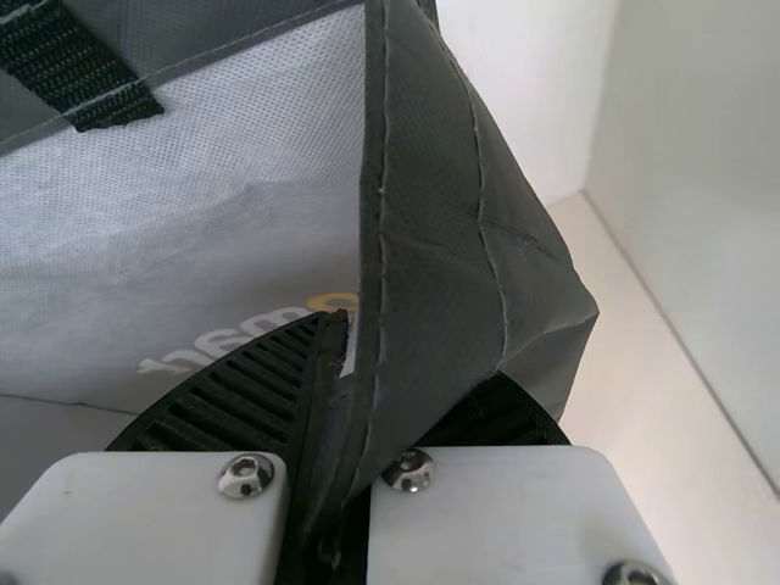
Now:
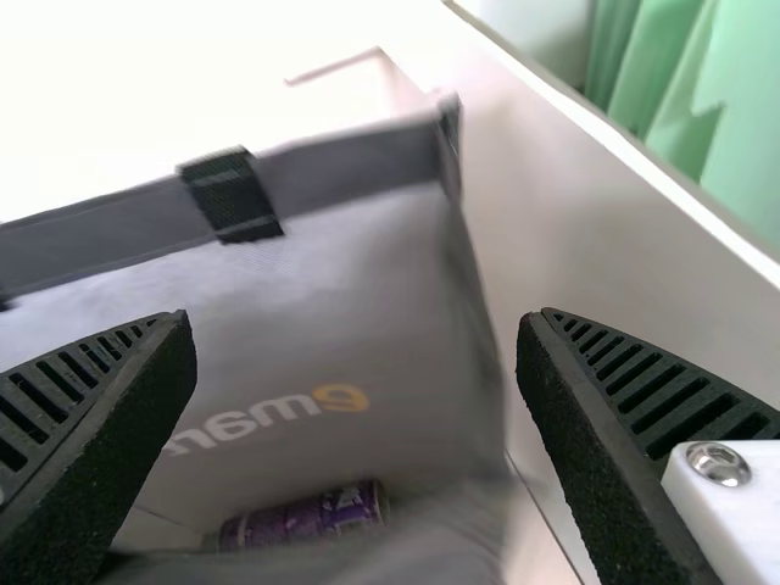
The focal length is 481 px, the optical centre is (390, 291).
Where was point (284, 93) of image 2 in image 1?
out of view
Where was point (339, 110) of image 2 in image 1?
out of view
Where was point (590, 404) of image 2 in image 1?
on the gripper
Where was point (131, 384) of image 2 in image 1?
on the gripper
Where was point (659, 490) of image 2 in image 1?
on the gripper
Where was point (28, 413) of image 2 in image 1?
on the gripper
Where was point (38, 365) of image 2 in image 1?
on the gripper
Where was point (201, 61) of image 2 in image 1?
out of view
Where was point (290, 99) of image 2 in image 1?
out of view
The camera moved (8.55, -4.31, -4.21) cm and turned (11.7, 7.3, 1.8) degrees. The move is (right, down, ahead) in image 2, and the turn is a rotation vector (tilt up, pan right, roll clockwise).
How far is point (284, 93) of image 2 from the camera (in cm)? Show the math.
Same point in image 1: out of view, so can't triangulate
Depth ≈ 31.1 cm
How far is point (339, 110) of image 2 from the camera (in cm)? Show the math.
Same point in image 1: out of view, so can't triangulate
Depth ≈ 33.6 cm
